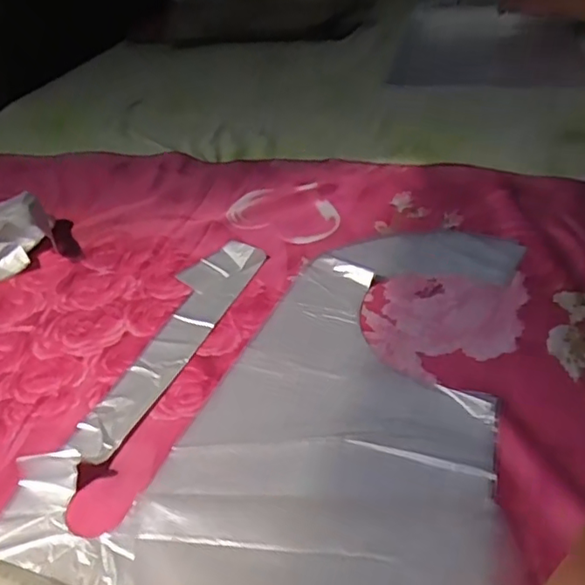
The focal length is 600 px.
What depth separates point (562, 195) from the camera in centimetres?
59.3

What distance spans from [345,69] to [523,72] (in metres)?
0.27

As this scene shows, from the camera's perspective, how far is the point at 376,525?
34.6cm

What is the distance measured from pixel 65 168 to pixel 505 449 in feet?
2.02

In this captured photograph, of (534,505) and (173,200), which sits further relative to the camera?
(173,200)

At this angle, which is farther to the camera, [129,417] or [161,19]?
[161,19]

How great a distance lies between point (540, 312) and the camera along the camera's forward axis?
484 millimetres

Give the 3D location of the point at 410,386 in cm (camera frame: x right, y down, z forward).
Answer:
(8.7, 6.9, 43.9)

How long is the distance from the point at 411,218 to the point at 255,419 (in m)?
0.29

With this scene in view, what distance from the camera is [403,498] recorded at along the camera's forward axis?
0.36 meters

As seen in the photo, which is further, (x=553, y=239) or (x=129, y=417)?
(x=553, y=239)

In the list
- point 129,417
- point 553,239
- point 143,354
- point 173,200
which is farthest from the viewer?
point 173,200

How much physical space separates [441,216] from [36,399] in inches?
16.12

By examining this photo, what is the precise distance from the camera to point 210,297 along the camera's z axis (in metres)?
0.54

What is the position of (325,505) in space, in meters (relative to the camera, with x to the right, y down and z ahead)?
(0.020, 0.130, 0.363)

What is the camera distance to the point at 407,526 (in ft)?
1.13

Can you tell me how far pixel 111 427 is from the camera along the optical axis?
0.44m

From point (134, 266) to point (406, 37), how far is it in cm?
67.5

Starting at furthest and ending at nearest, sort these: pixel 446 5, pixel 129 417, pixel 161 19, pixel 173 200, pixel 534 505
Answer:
pixel 161 19, pixel 446 5, pixel 173 200, pixel 129 417, pixel 534 505

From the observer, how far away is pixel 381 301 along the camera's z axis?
0.52m

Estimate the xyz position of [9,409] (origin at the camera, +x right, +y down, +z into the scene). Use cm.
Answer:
(-21.9, 9.1, 45.9)

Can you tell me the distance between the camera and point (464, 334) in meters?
0.47

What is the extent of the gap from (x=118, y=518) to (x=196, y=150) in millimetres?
497
